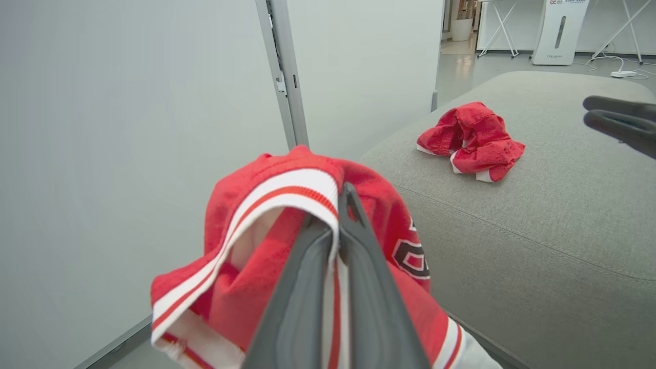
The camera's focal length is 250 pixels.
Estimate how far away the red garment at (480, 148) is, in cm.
41.3
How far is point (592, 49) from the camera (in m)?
2.626
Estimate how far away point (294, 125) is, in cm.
74.7
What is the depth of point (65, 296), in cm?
44.4
